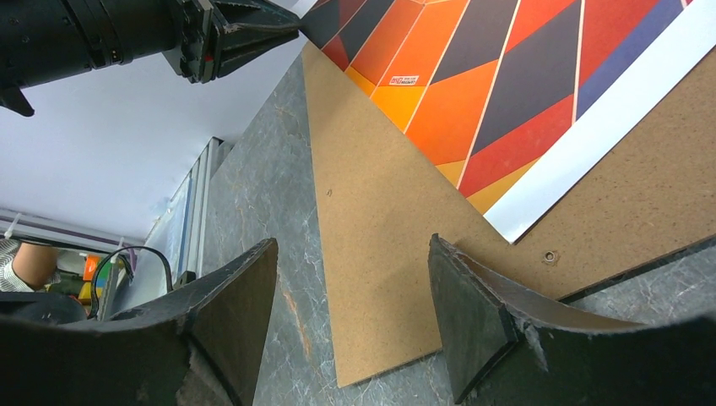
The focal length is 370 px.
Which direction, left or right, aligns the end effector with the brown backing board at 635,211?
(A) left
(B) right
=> (B)
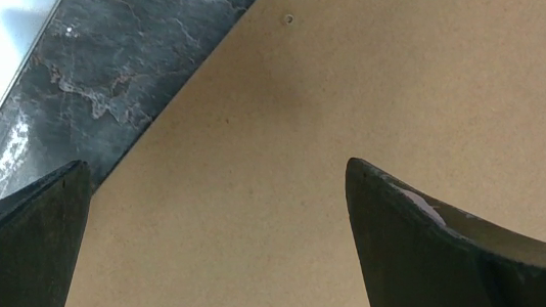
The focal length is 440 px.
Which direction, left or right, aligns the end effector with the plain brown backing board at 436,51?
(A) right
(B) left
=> (A)
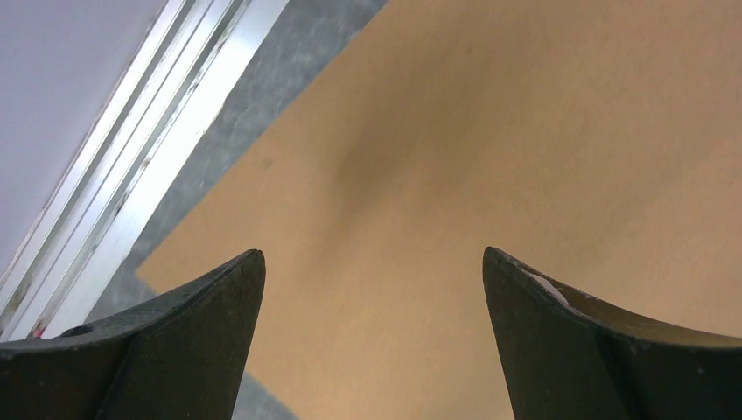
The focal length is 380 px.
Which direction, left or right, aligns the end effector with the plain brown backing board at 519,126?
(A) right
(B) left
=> (A)
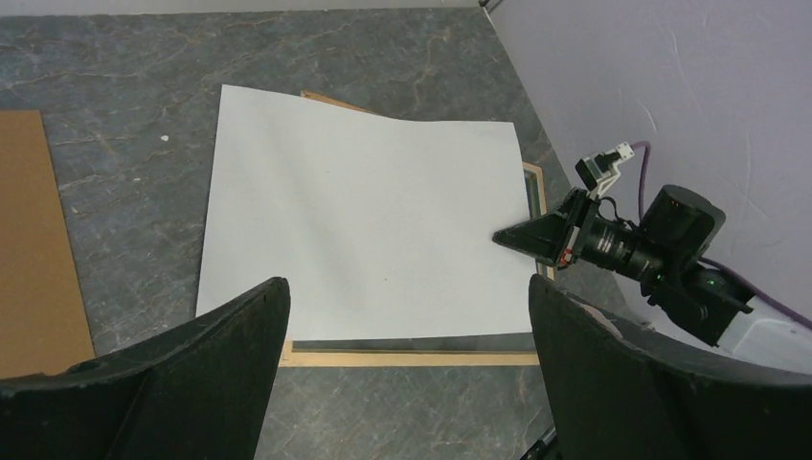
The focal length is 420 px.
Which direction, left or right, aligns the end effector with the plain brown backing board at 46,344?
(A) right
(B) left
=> (B)
